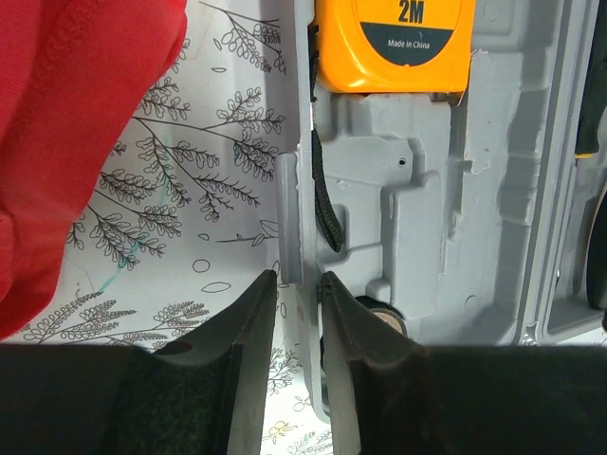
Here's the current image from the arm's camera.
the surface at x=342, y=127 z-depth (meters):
0.14
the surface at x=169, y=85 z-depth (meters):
0.12
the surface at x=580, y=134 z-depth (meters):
0.17
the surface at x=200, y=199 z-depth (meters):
0.14
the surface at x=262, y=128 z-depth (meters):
0.14
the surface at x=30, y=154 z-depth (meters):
0.08
